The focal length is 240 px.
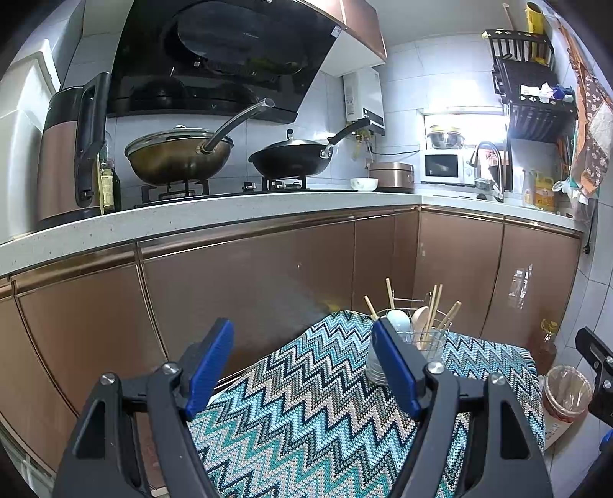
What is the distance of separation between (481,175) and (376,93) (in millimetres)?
956

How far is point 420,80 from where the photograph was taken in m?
1.268

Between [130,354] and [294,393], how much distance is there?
30.7 centimetres

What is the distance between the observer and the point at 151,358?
333 millimetres

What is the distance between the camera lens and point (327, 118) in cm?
131.5

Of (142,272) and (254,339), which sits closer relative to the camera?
(142,272)

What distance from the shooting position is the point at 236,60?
25.06 inches

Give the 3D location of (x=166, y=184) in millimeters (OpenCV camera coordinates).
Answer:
(-377, -203, 549)

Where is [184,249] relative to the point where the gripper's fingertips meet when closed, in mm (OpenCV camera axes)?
(-198, -50, 227)

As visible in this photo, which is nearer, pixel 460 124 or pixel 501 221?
pixel 501 221

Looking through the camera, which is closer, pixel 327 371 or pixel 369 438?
pixel 369 438

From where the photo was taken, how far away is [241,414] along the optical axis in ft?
1.076

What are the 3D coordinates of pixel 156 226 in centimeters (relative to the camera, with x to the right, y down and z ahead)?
(-22.9, -5.0, 31.3)

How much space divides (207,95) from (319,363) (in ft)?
3.287

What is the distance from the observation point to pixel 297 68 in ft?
2.638

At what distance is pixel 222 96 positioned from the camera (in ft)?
2.496

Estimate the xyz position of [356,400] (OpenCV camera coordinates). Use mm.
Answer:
(94, 254, 358)

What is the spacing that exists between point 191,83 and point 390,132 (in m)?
1.496

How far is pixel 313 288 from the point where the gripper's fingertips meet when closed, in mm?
476

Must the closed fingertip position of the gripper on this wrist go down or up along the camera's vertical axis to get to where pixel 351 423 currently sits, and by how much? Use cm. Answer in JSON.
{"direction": "down", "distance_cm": 23.4}

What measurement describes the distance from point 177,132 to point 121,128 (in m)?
0.464

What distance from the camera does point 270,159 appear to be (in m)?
0.763

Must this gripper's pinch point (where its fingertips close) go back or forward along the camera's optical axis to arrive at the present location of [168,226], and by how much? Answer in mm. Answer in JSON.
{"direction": "forward", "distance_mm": 198}

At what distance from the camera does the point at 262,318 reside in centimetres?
50.0

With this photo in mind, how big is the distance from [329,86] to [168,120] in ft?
3.554

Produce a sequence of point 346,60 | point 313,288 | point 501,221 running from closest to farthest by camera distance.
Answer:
point 313,288, point 501,221, point 346,60

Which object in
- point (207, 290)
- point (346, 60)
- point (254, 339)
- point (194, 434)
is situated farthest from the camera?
point (346, 60)
